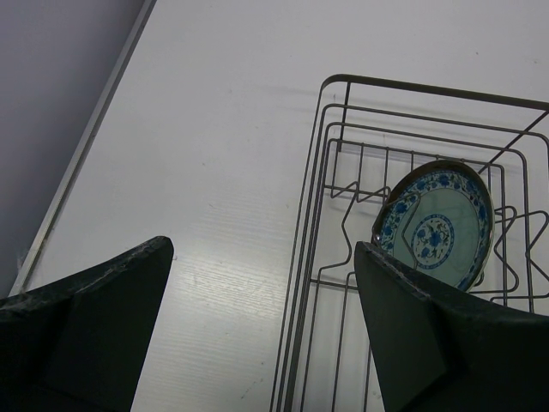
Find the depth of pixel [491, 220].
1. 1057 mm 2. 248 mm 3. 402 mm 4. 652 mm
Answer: 2. 248 mm
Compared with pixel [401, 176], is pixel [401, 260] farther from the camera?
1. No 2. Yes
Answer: 1. No
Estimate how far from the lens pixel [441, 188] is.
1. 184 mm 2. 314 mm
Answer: 2. 314 mm
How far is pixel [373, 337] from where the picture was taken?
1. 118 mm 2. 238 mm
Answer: 1. 118 mm
